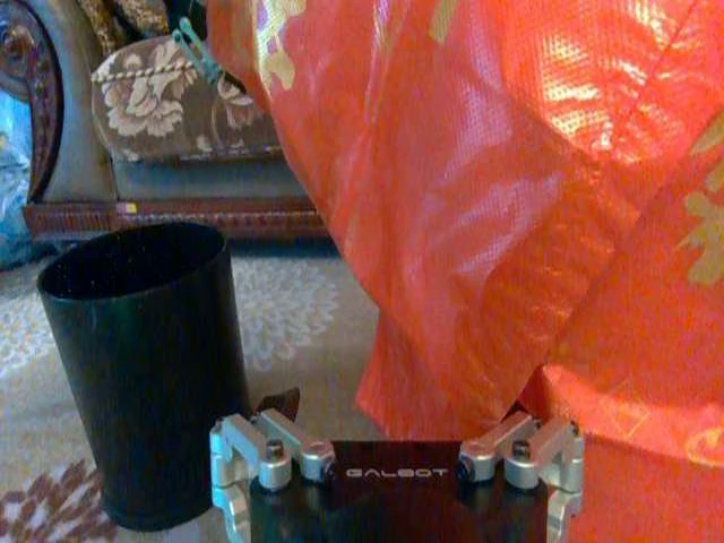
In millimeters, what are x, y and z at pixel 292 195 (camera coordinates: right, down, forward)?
(-207, -172, 1023)

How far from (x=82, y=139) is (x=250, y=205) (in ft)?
1.491

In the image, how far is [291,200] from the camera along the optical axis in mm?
1023

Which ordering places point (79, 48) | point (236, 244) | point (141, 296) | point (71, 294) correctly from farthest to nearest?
point (236, 244)
point (79, 48)
point (71, 294)
point (141, 296)

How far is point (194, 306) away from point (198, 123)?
55.5cm

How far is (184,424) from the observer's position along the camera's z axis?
0.475m

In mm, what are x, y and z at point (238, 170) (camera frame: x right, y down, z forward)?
(-349, -218, 991)

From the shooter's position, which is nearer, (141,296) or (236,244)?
(141,296)

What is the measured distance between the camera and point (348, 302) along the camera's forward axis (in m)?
0.937

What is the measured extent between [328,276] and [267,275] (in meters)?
0.183

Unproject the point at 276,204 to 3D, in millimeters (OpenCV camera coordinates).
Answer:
(-251, -153, 1021)

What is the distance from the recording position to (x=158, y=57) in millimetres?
863

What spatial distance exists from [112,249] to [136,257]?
0.034m

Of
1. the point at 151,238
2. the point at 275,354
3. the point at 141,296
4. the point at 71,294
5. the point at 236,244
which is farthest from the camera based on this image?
the point at 236,244

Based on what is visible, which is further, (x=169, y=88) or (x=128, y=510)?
(x=169, y=88)

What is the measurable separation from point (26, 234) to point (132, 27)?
1.864ft

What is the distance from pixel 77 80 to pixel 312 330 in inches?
30.50

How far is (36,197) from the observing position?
1.011m

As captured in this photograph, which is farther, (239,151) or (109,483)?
(239,151)

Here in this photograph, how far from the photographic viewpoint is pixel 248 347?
2.654 ft

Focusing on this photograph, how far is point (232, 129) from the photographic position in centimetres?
87.6

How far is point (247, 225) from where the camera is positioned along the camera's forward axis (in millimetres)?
1036

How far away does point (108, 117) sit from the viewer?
2.872 feet
